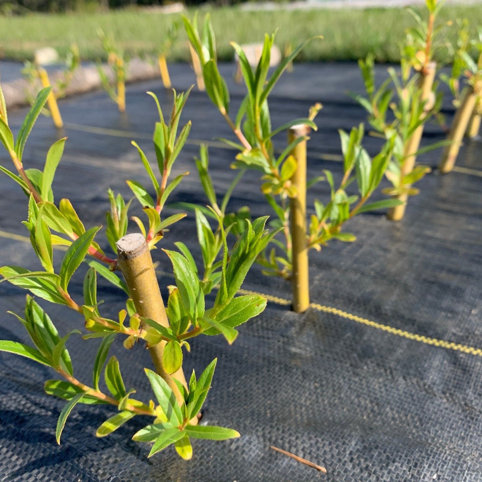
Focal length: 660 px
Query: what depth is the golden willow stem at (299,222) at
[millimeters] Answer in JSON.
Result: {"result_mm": 522}
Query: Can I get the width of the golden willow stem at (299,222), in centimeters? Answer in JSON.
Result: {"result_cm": 1.2}
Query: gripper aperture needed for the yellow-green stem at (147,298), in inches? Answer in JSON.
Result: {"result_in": 0.6}
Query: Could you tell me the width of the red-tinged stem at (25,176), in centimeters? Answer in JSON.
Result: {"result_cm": 0.3}
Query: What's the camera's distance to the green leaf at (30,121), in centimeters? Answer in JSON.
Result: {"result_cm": 36.3}
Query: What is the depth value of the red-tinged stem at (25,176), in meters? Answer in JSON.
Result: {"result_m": 0.356}
